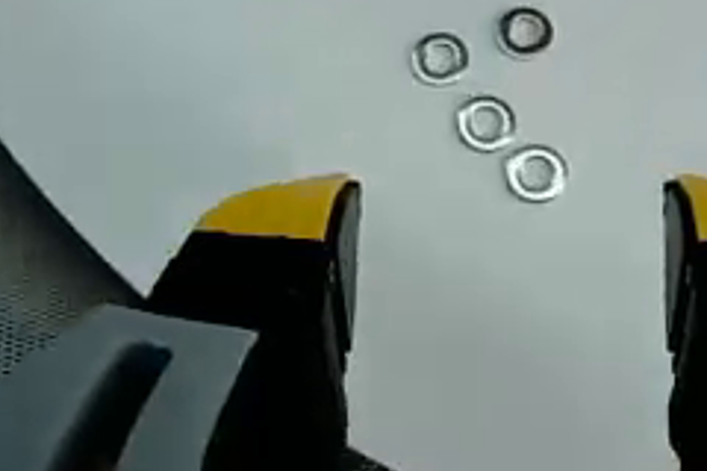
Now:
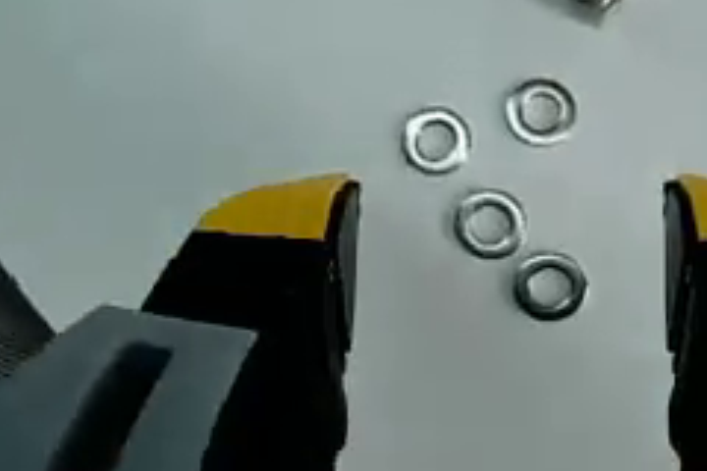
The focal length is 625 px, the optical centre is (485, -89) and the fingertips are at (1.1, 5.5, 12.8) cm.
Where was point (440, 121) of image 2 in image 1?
[442, 43]
